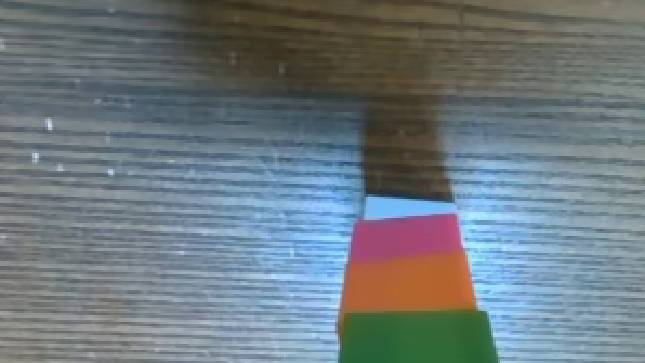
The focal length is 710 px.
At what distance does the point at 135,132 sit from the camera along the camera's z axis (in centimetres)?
20.3

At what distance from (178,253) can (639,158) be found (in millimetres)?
135

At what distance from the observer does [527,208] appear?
199mm

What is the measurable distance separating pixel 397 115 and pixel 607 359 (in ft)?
0.336

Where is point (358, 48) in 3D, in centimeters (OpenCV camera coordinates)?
(1.0, -3.5, 19.0)

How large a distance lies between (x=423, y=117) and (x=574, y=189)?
4.8cm

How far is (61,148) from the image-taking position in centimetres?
20.7

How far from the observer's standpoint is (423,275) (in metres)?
0.135

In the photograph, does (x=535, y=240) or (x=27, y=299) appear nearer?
(x=535, y=240)

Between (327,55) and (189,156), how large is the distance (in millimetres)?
48

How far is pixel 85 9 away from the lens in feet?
0.638

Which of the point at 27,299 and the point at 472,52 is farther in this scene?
the point at 27,299

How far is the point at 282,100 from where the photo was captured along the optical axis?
19.6 centimetres

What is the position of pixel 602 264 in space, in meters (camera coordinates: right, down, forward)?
(0.083, 0.025, 0.201)

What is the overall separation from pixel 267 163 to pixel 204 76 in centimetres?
2.8

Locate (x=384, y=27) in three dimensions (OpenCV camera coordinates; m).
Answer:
(0.017, -0.040, 0.187)

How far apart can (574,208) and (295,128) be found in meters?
0.083

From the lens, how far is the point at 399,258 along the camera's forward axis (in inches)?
5.73

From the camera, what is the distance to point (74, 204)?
211mm

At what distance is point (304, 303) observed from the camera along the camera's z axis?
0.703 ft

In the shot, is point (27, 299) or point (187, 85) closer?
point (187, 85)
